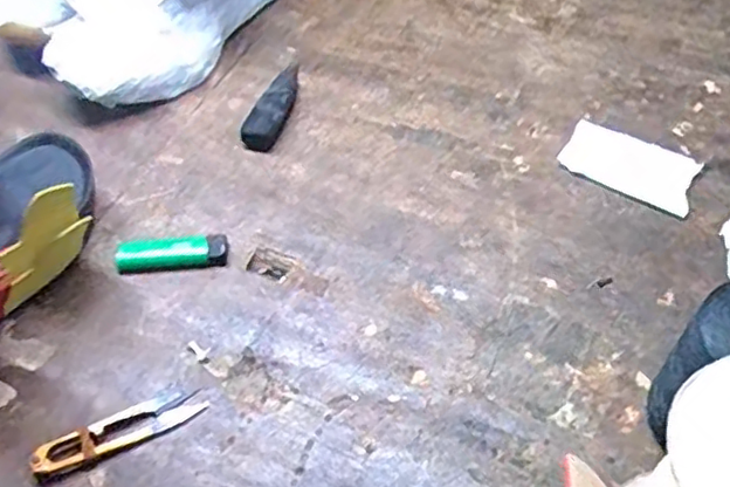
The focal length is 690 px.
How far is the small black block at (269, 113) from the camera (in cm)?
61.7
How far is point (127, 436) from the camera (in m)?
0.420
